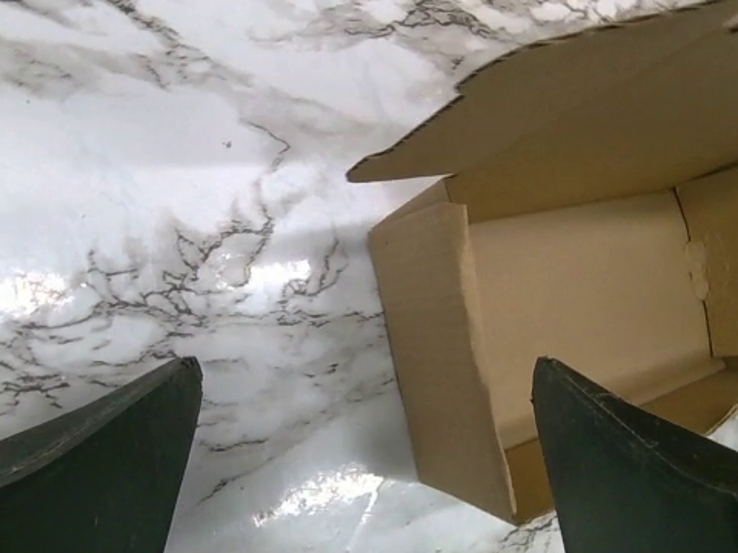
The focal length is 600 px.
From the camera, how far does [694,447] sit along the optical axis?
8.7cm

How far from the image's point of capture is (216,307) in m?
0.19

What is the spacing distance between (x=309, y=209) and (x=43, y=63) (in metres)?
0.09

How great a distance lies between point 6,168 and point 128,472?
3.98 inches

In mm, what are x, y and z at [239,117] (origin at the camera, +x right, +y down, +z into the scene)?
(-42, -51, 197)

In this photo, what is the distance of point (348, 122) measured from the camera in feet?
0.70

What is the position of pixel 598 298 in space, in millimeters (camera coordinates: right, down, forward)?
(101, 10, 259)

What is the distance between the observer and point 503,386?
230 millimetres

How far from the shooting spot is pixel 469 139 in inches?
5.08

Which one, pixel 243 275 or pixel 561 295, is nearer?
pixel 243 275

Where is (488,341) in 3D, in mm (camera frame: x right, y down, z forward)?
(46, 25, 229)

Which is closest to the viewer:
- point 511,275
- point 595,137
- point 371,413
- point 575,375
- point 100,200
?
point 575,375

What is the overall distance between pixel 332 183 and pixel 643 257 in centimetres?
15.7

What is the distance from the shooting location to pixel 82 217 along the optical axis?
0.565ft

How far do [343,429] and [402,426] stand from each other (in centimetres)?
2.2

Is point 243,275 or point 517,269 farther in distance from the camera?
point 517,269

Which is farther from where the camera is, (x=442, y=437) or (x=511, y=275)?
(x=511, y=275)

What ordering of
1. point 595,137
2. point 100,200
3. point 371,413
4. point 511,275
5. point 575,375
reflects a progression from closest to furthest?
1. point 575,375
2. point 595,137
3. point 100,200
4. point 371,413
5. point 511,275

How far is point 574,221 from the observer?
0.26m

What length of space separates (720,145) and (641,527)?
0.17 meters

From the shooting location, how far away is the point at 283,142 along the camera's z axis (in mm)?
203

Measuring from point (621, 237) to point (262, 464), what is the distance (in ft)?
0.61

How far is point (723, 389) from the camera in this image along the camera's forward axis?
25.6 cm
